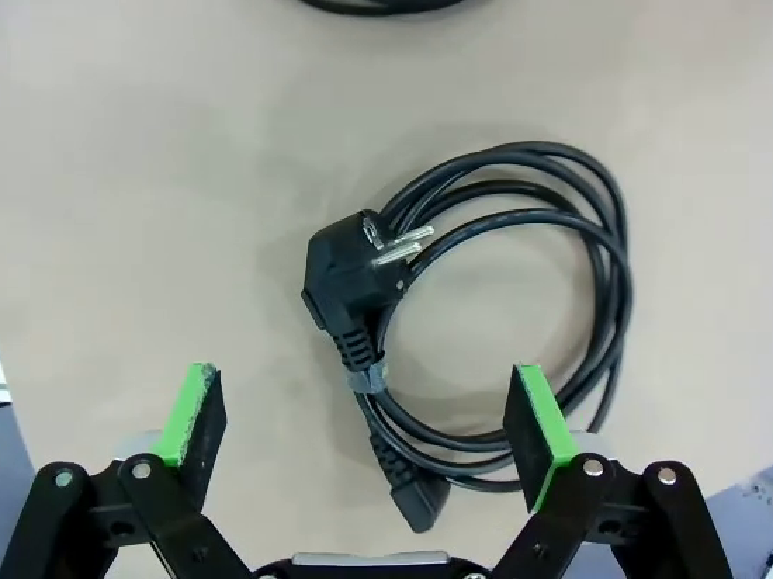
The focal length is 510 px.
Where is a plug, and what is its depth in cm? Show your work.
Pixel: (359, 273)
Edges: (306, 261), (396, 301)
Size in pixels = √((396 − 306)² + (301 − 261)²) = 98 px
Physical size ≈ 3.7 cm
Distance = focal length × physical size ÷ size in pixels = 510 × 3.7 ÷ 98 = 19.3 cm
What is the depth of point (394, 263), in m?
0.182
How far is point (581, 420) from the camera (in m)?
0.254
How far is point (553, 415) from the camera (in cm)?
11.5
